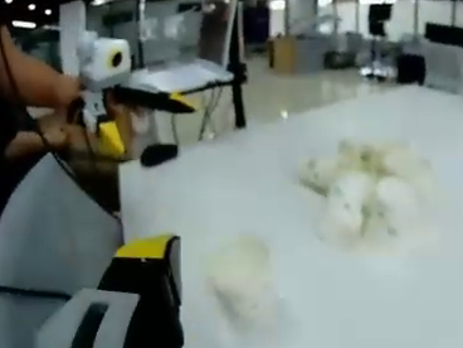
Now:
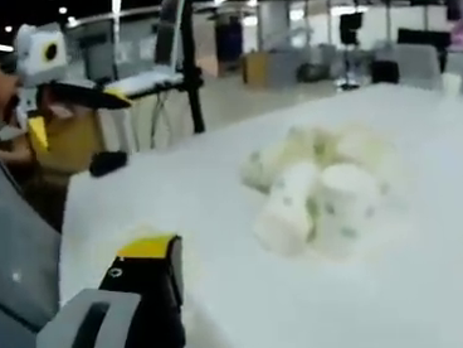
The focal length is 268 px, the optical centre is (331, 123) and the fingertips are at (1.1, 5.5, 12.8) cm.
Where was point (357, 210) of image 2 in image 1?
[402, 217]
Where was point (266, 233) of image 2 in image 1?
[326, 231]
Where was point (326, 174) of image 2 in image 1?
[379, 189]
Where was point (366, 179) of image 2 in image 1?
[410, 194]
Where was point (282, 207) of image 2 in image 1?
[343, 211]
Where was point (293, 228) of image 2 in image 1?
[351, 228]
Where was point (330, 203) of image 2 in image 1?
[381, 211]
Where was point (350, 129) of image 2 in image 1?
[392, 146]
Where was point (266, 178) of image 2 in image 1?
[322, 182]
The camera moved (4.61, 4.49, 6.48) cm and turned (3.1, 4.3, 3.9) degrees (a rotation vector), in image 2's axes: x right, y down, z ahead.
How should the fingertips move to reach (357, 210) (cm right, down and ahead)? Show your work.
Match in image 1: (402, 217)
Lens distortion: too large to triangulate
Depth ≈ 22.7 cm
Right of the camera ≈ 2.3 cm
Down from the camera ≈ 7.7 cm
Offset = (right, down, depth) − fingertips = (2.3, 7.7, 22.7) − (1.1, 5.5, 12.8) = (1.2, 2.2, 9.9) cm
Would closing now pinch that exact spot? no
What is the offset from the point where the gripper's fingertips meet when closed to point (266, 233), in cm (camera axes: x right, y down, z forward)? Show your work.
Match in image 1: (326, 231)
Lens distortion: too large to triangulate
Depth ≈ 25.1 cm
Right of the camera ≈ -6.7 cm
Down from the camera ≈ 11.3 cm
Offset = (right, down, depth) − fingertips = (-6.7, 11.3, 25.1) − (1.1, 5.5, 12.8) = (-7.8, 5.8, 12.3) cm
Would closing now pinch that exact spot? no
